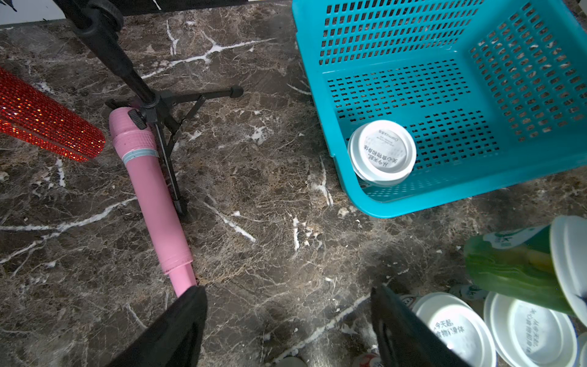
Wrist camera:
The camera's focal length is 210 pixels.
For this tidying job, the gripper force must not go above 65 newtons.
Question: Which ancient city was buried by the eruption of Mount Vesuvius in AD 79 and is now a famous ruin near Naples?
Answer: Pompeii

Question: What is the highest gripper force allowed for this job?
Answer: 65 newtons

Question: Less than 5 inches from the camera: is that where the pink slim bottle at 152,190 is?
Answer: no

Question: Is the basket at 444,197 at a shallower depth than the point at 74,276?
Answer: yes

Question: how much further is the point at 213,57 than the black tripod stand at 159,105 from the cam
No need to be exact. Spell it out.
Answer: four inches

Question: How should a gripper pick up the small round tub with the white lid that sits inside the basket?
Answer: Grip its sides gently, keeping it upright.

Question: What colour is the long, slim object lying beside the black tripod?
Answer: The long, slim object is pink.

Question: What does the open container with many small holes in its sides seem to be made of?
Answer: It seems to be made of plastic.

